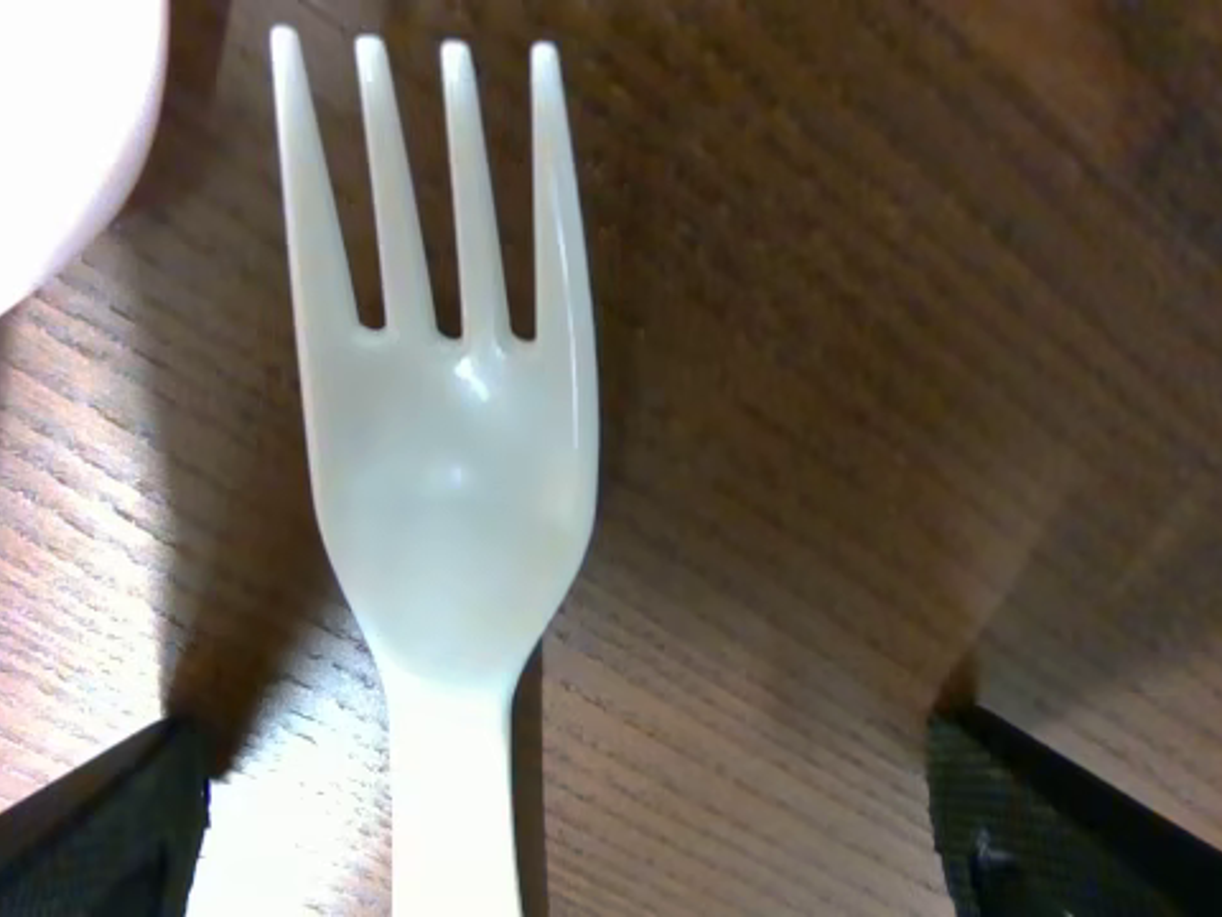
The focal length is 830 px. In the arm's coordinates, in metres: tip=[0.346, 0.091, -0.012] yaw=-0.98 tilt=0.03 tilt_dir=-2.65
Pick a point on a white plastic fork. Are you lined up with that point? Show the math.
White plastic fork: pixel (449, 421)
Spot straight below the gripper: (582, 737)
Error right in the image: about -0.012 m
Error up in the image: about 0.042 m
Image right, in the arm's axes = (cos(yaw), sin(yaw)) = (cos(-0.98), sin(-0.98)) = (0.557, -0.830)
Image up, in the arm's axes = (-sin(yaw), cos(yaw)) = (0.830, 0.557)
Move = error right * image right + error up * image up = -0.012 * (0.557, -0.830) + 0.042 * (0.830, 0.557) = (0.028, 0.033) m
New position = tip + move = (0.346, 0.091) + (0.028, 0.033) = (0.374, 0.124) m
Length of the move = sqrt(0.028^2 + 0.033^2) = 0.043 m
Lined up (within 0.02 m)? 0.043 >= 0.02, so no
